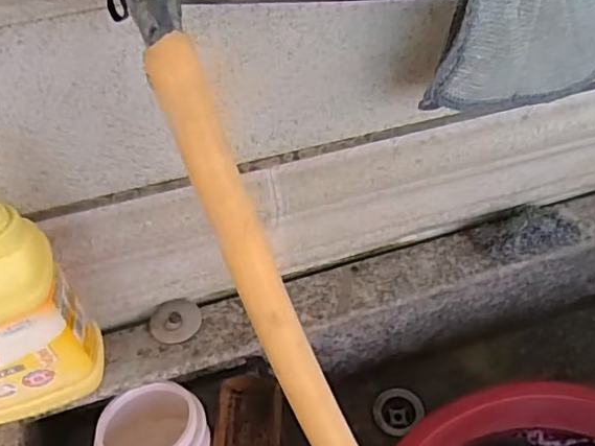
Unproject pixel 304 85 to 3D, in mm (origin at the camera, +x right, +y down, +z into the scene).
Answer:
(6, -103, 451)

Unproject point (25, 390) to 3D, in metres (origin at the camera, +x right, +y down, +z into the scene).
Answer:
(-0.207, 0.127, 0.463)

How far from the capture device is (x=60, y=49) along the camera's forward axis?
14.89 inches

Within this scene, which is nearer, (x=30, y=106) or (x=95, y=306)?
(x=30, y=106)

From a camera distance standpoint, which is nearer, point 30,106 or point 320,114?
point 30,106

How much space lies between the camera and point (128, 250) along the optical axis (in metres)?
0.490

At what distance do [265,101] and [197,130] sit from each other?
0.193 m

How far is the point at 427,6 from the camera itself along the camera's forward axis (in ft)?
1.421

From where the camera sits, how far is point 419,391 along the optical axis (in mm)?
733

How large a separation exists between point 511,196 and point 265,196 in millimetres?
263

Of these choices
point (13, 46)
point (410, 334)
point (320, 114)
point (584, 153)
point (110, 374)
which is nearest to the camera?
point (13, 46)

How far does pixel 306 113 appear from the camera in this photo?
0.469 m

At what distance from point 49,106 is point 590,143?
480 millimetres

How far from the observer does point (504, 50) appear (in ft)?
1.280

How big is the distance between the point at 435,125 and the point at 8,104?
32.6cm

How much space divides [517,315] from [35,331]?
57.9 cm

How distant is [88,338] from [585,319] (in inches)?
24.43

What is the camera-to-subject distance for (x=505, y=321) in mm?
767

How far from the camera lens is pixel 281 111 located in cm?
46.1

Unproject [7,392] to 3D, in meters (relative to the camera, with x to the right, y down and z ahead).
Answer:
(-0.217, 0.127, 0.455)

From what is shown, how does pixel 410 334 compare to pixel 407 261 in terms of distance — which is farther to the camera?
pixel 410 334

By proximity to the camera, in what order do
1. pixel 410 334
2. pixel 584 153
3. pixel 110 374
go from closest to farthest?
pixel 110 374 → pixel 584 153 → pixel 410 334

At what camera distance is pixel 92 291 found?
527mm
